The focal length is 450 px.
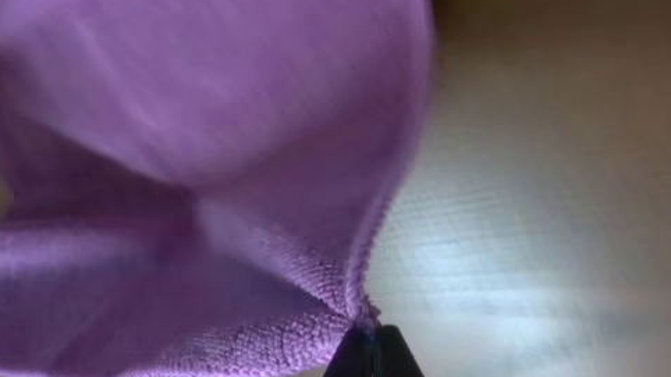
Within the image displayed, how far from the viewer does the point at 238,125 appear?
21.5 centimetres

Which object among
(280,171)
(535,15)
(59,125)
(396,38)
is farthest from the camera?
(59,125)

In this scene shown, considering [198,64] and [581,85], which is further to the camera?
[198,64]

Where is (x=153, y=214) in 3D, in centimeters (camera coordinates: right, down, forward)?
(-9.7, 1.4, 24.8)

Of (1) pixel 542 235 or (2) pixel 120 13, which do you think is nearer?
(1) pixel 542 235

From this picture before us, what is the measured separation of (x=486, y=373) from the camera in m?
0.20

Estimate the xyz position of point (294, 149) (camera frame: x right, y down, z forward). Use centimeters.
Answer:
(-1.8, -1.8, 20.7)

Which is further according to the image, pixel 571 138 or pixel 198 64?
pixel 198 64

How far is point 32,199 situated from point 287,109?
19.4 centimetres

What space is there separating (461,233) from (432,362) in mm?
72

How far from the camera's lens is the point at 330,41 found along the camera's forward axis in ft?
0.60

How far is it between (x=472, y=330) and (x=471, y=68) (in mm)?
115

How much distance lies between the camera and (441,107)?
0.17 meters

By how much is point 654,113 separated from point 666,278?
0.06m

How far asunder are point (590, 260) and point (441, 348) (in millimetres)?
80

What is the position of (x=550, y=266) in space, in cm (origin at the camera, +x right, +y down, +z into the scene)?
(8.6, 3.1, 17.5)

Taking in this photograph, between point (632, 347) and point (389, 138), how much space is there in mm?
129

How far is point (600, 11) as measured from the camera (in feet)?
0.46

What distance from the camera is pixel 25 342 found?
0.776ft

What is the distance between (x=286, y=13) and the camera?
18.6 centimetres

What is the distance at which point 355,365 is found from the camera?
7.4 cm

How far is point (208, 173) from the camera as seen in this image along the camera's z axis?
232 millimetres

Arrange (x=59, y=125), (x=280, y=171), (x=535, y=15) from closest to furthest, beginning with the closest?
(x=535, y=15) → (x=280, y=171) → (x=59, y=125)
